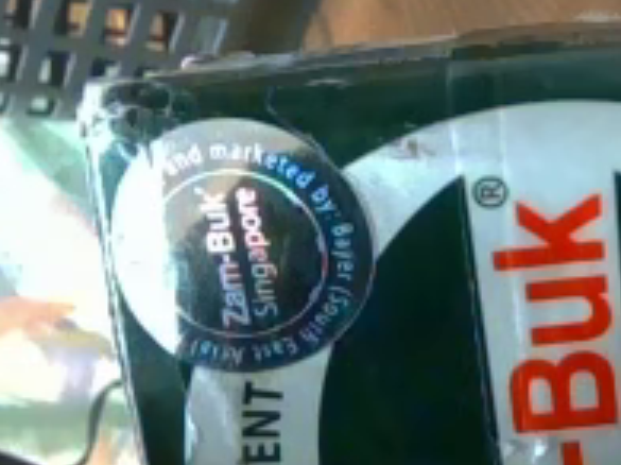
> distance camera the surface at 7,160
0.985 m
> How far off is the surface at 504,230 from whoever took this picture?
0.068 m
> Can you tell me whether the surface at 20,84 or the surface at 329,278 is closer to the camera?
The surface at 329,278
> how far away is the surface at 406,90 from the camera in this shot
0.067 m
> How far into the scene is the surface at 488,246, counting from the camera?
0.068 m
